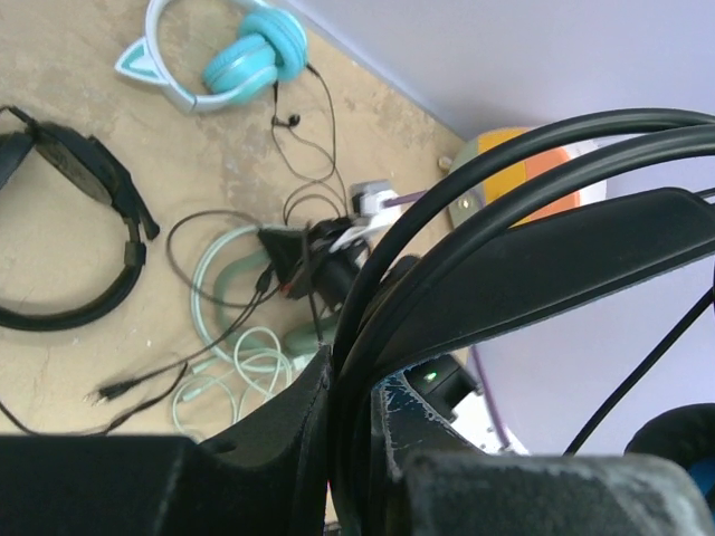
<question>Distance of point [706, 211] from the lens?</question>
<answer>~4.0 in</answer>
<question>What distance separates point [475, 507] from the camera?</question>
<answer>~1.2 in</answer>
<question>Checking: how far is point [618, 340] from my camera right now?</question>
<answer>~31.7 in</answer>
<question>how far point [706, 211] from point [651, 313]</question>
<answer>~31.5 in</answer>
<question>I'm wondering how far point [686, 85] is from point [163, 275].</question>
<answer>~31.9 in</answer>
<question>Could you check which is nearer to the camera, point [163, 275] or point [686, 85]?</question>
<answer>point [163, 275]</answer>
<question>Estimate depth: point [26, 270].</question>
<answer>~18.5 in</answer>
